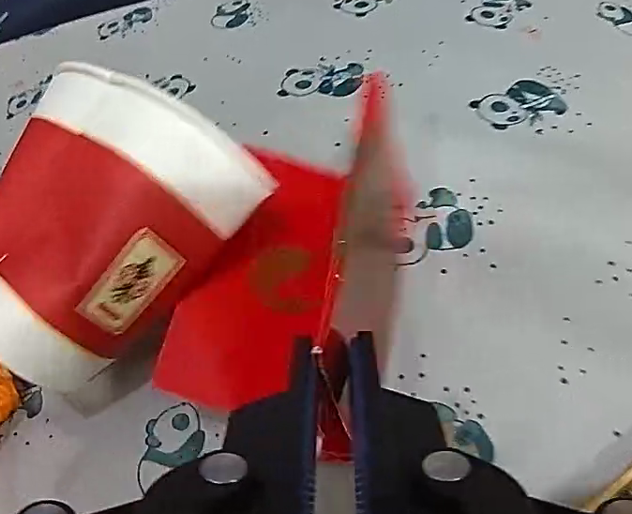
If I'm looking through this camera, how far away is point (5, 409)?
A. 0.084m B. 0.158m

B

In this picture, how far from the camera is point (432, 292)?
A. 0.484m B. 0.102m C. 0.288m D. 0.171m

D

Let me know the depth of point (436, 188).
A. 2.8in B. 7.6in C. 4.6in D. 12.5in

B

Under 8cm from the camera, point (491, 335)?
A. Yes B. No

B

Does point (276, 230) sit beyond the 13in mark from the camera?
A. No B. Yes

A

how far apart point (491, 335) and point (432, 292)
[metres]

0.023m

